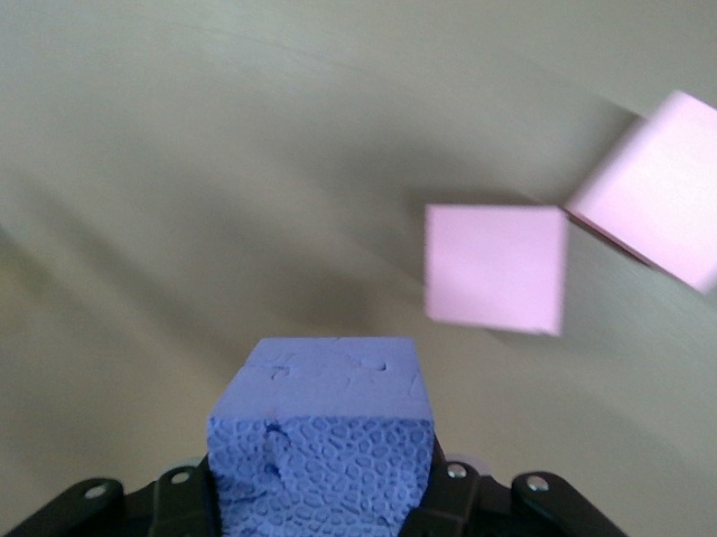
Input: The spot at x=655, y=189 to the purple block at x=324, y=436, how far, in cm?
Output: approx. 16.9 cm
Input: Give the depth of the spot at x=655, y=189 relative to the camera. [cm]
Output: approx. 18.1 cm
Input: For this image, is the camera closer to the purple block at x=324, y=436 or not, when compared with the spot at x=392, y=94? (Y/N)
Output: Y
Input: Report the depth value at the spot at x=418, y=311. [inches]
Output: approx. 11.3 in
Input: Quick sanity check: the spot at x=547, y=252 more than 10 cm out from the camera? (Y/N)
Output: Y
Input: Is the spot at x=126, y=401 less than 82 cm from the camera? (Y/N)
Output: Y
